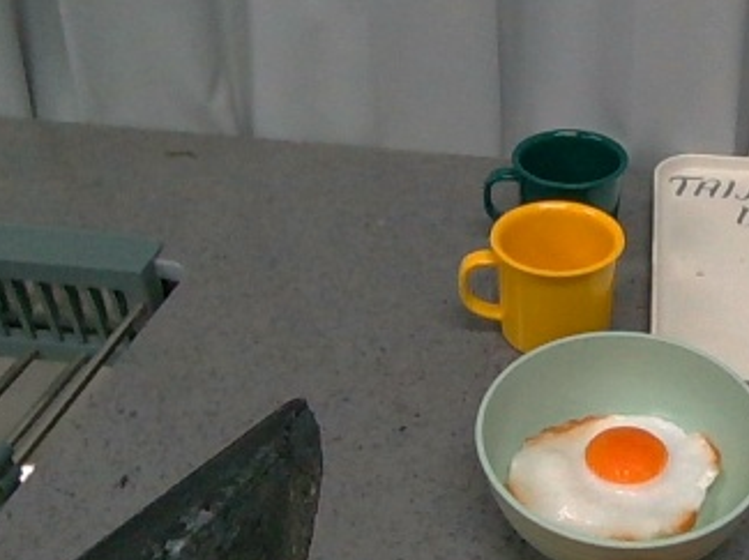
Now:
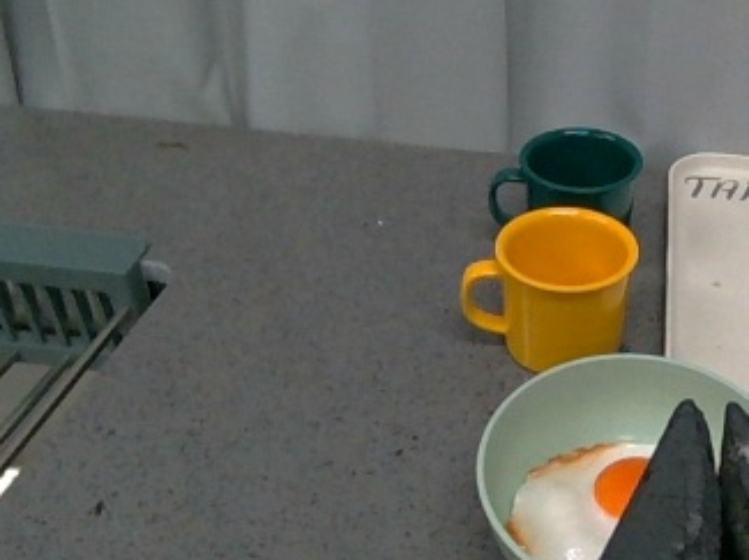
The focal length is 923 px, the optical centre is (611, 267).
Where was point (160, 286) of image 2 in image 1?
[173, 284]
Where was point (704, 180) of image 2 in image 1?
[687, 180]
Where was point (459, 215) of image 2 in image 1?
[456, 214]
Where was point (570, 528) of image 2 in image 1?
[563, 488]
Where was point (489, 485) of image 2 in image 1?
[488, 451]
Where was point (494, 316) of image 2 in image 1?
[490, 304]
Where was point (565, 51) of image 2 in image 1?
[554, 59]
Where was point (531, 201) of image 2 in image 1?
[523, 197]
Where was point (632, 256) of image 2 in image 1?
[619, 245]
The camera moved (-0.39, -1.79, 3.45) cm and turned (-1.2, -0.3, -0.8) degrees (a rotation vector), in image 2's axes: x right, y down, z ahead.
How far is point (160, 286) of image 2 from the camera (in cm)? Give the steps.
Same point in image 1: (173, 284)
Lens distortion: small
With the camera's turn undone = (173, 284) rotated by (1.2, 0.3, 0.8) degrees = (179, 259)
Shift in y = 259 − 286 = -27 px
Pixels from centre = 259 − 267 = -8 px
Depth = (focal length × move down − pixels from centre × move ahead) ÷ shift = (923 × (-1.79) − (-8) × 3.45) ÷ (-27) = (-1652.17 − (-27.6)) ÷ (-27) = -1624.57 ÷ (-27) = 60.2 cm
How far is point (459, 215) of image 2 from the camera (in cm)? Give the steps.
Same point in image 1: (456, 214)
Lens distortion: small
With the camera's turn undone = (456, 214) rotated by (1.2, 0.3, 0.8) degrees = (462, 193)
Shift in y = 193 − 215 = -22 px
Pixels from centre = 193 − 267 = -74 px
Depth = (focal length × move down − pixels from centre × move ahead) ÷ shift = (923 × (-1.79) − (-74) × 3.45) ÷ (-22) = (-1652.17 − (-255.3)) ÷ (-22) = -1396.87 ÷ (-22) = 63.5 cm
